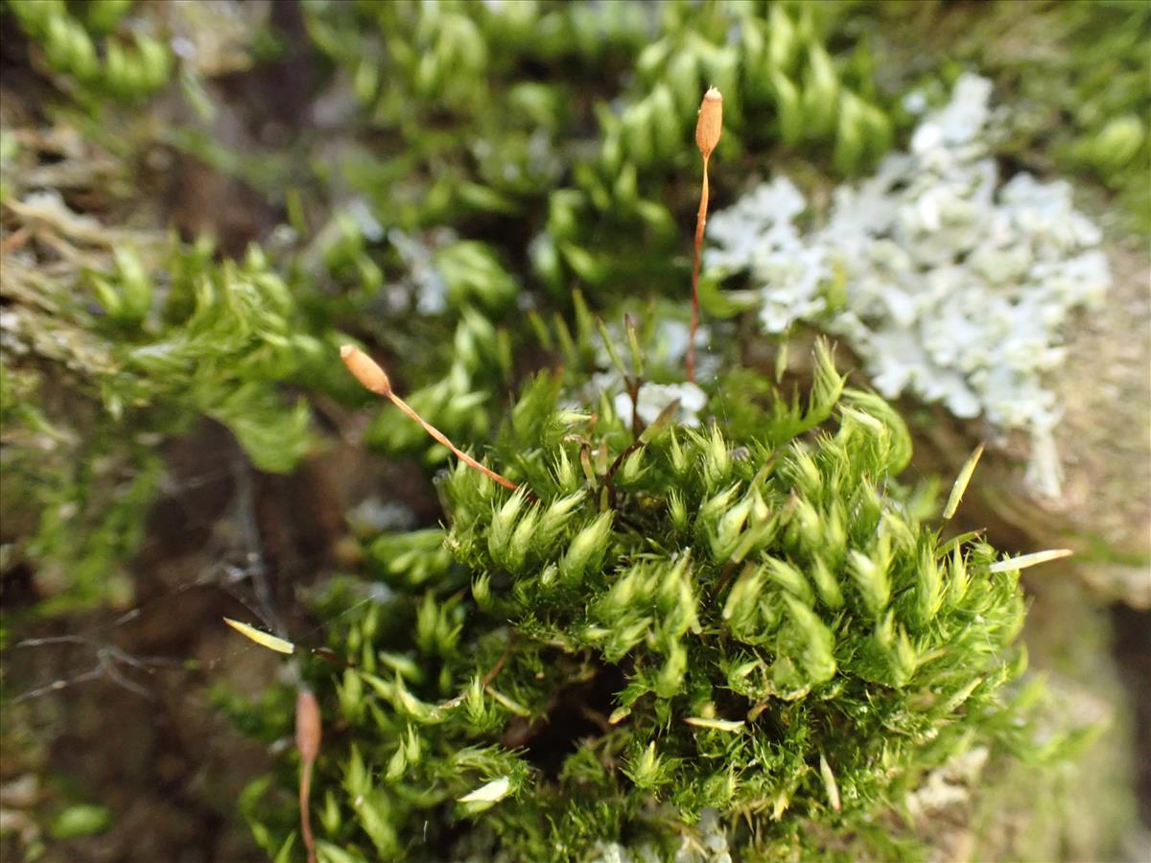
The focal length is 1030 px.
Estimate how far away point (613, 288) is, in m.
0.041
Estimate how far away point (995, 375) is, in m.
0.038
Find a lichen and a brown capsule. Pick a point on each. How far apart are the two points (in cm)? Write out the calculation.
Lichen: pixel (933, 271), depth ≈ 3.9 cm
Brown capsule: pixel (709, 122), depth ≈ 3.0 cm
Gap in the image plane ≈ 1.0 cm
Depth gap = 3.9 - 3.0 = 0.9 cm
Distance = √(gap in the image plane² + depth gap²) = √(1.0² + 0.9²) = 1.3 cm
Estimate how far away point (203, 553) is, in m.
0.041
